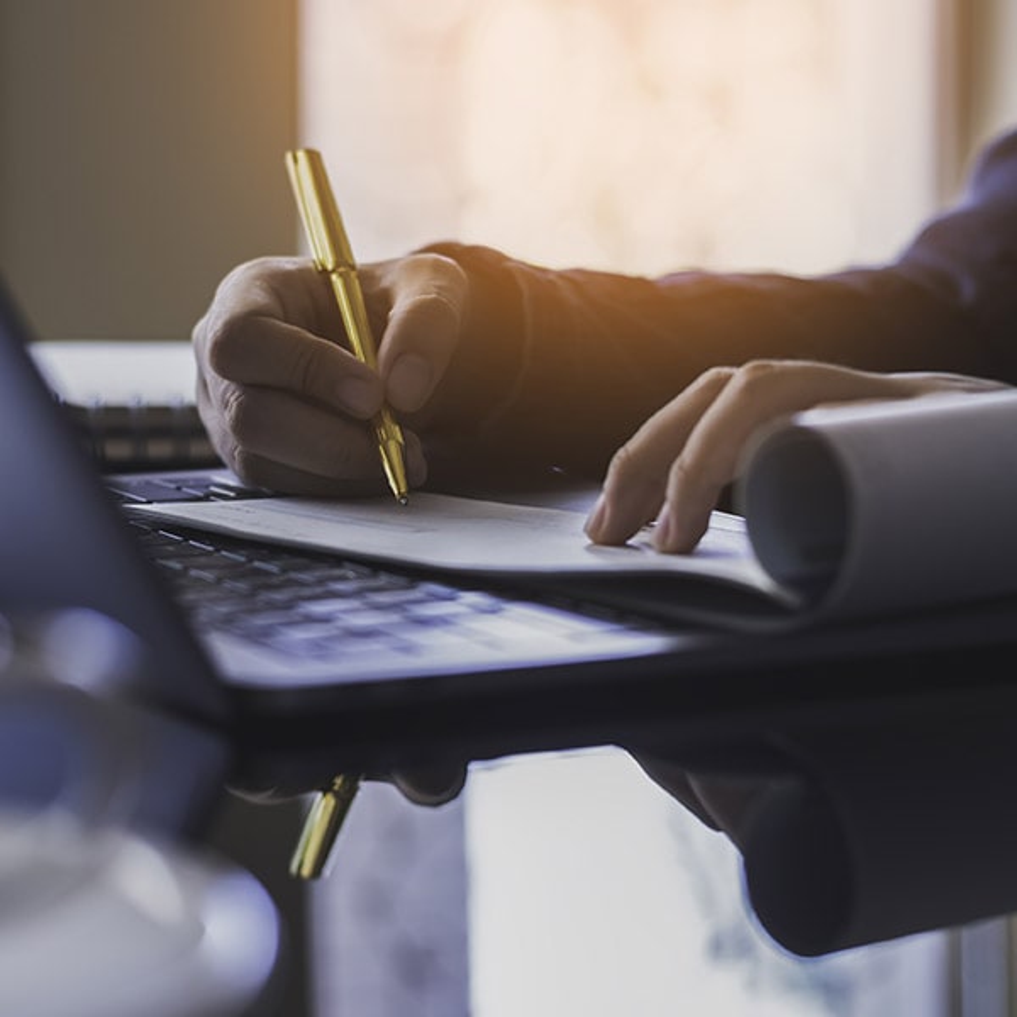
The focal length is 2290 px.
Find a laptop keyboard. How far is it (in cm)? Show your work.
Location: (350, 600)
Endpoints: (141, 544), (644, 641)
Size in pixels = √((644 - 141)² + (641 - 544)²) = 512 px
True size ≈ 17.0 cm
Distance from the camera = focal length · true size / size in pixels = 2290 · 17.0 / 512 = 76.0 cm
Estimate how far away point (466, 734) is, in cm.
71.0
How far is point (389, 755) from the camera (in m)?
0.700
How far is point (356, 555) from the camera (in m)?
0.834
